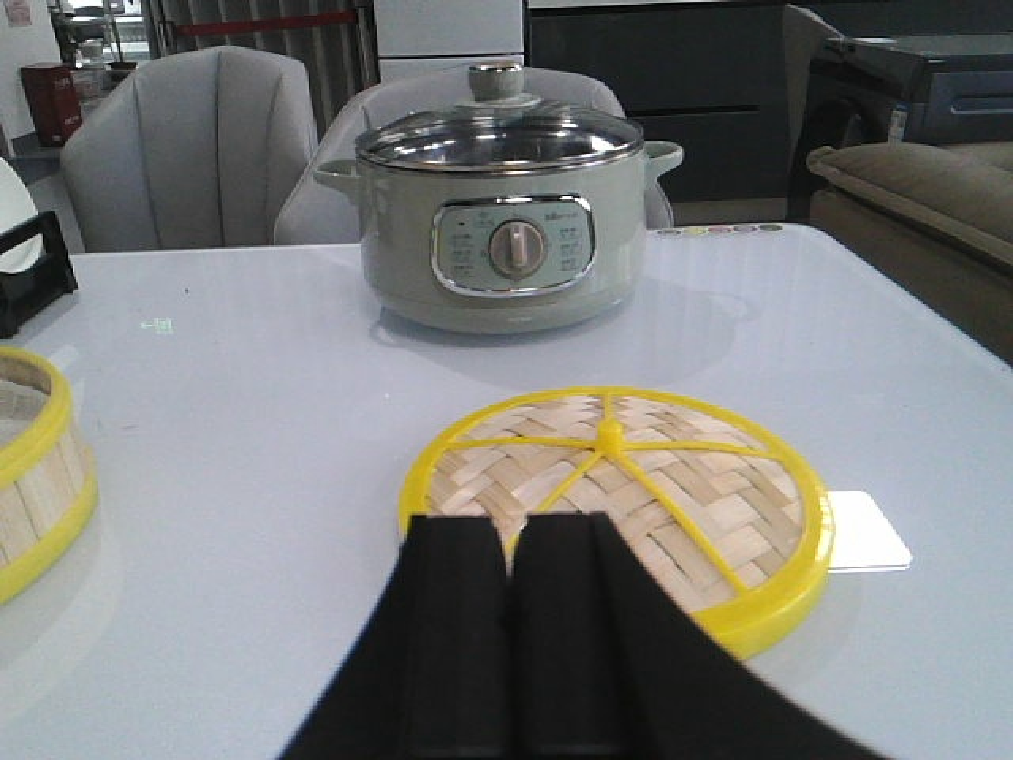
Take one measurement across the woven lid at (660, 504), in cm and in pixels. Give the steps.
Real span ≈ 21.5 cm
Endpoints: (453, 425), (827, 569)
Span in the image = √((827 - 453)² + (569 - 425)²) = 401 px
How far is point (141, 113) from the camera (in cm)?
146.6
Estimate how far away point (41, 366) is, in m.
0.46
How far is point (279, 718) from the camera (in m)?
0.31
